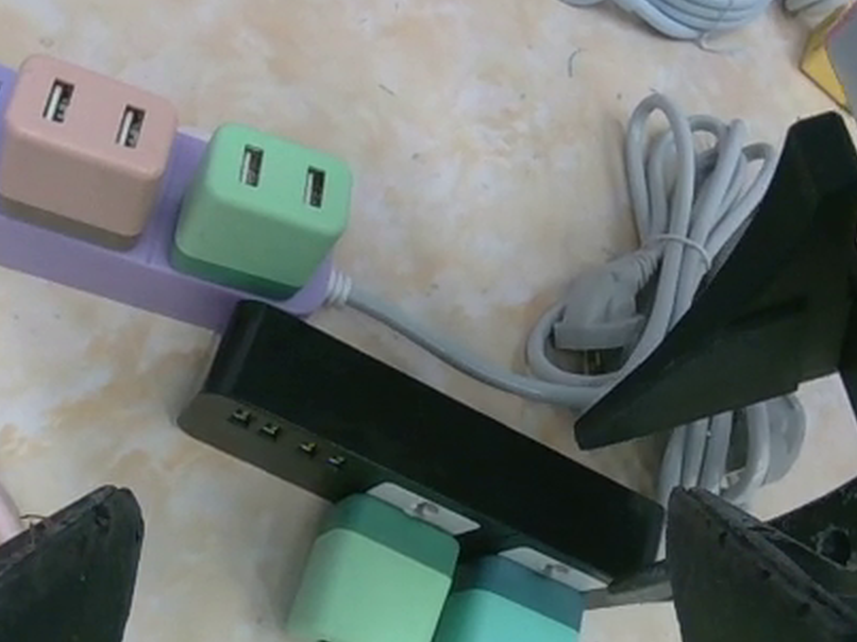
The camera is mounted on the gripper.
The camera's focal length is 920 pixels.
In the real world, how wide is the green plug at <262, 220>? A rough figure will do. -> 4 centimetres
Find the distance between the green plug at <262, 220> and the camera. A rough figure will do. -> 24 centimetres
